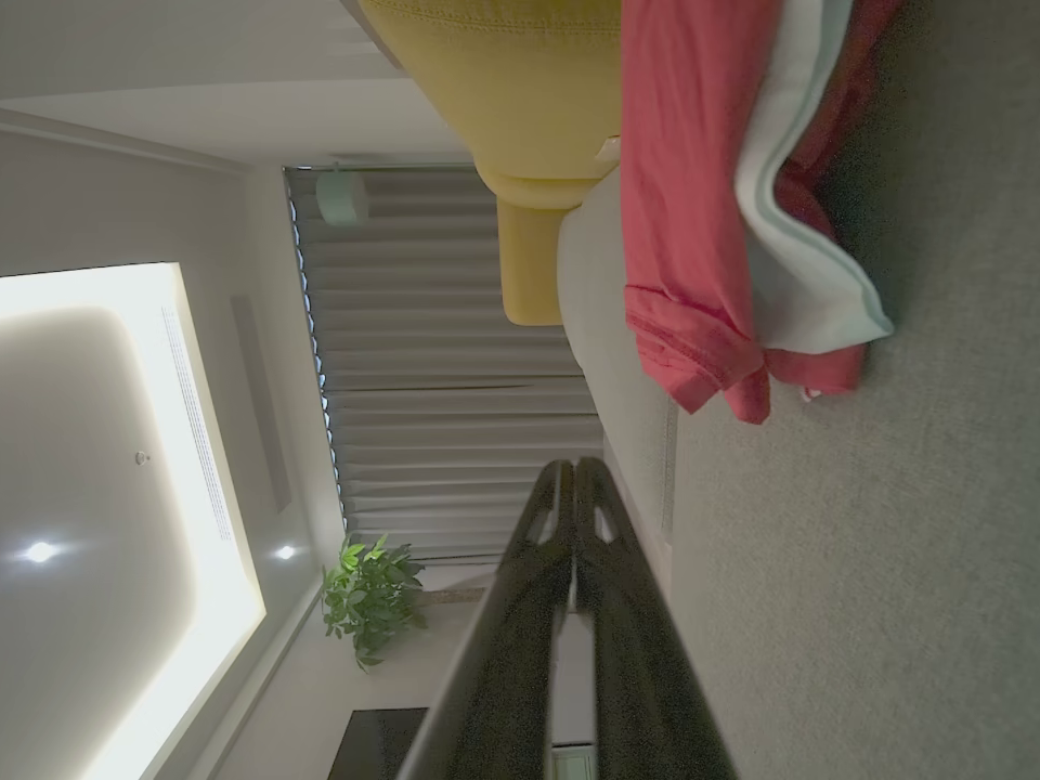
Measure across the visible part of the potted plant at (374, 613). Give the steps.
Physical span ≈ 77.0 cm
Endpoints: (372, 546), (376, 664)
Span in the image = √((376 − 372)² + (664 − 546)²) = 118 px
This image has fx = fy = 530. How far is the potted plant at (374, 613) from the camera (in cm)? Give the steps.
Depth = focal length × physical span / span in the image = 530 × 77.0 / 118 = 345.8 cm
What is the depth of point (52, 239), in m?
2.038
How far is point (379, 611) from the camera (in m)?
3.528
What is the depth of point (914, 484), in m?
0.160
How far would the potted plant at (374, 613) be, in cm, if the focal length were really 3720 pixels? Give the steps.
Depth = focal length × physical span / span in the image = 3720 × 77.0 / 118 = 2427.5 cm
